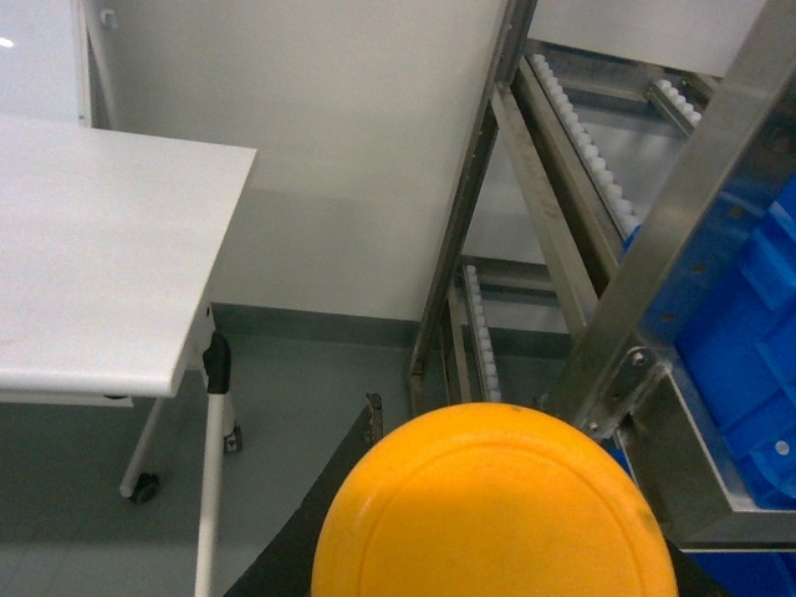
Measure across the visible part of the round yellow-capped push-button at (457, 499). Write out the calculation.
Real size ~ 4.1 cm
Opposite edges: (333, 499), (644, 499)
Size in the image = 644 - 333 = 311 px
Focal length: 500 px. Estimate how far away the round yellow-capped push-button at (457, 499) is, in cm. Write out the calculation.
Distance from the camera = focal length * real size / size in the image = 500 * 4.1 / 311 = 6.6 cm
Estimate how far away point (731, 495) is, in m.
0.38
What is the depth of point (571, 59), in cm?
101.3
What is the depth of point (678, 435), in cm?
42.8
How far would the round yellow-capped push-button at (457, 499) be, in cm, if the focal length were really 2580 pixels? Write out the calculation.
Distance from the camera = focal length * real size / size in the image = 2580 * 4.1 / 311 = 34.0 cm
